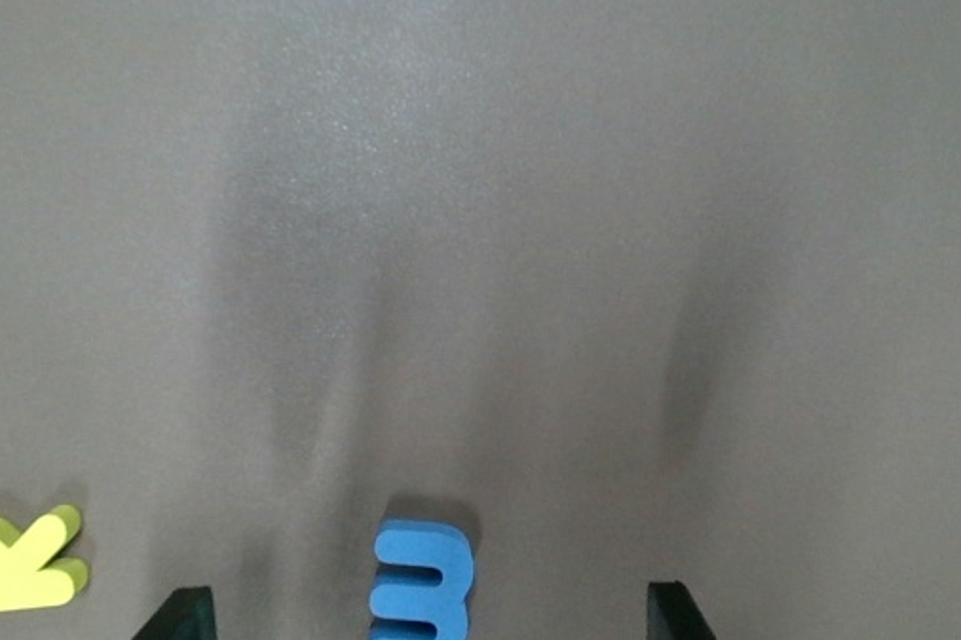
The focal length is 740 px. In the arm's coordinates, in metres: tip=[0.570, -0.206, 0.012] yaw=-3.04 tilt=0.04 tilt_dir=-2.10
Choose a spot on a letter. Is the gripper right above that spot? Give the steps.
Letter: pixel (424, 601)
Spot straight below the gripper: (434, 575)
Offset right in the image: about -0.003 m
Offset up in the image: about -0.007 m
Image right, in the arm's axes = (cos(yaw), sin(yaw)) = (cos(-3.04), sin(-3.04)) = (-0.995, -0.101)
Image up, in the arm's axes = (-sin(yaw), cos(yaw)) = (0.101, -0.995)
Move = offset right * image right + offset up * image up = -0.003 * (-0.995, -0.101) + (-0.007) * (0.101, -0.995) = (0.002, 0.007) m
New position = tip + move = (0.570, -0.206) + (0.002, 0.007) = (0.572, -0.199) m
Distance to move = sqrt(0.002^2 + 0.007^2) = 0.007 m
Lined up (within 0.02 m)? 0.007 < 0.02, so yes
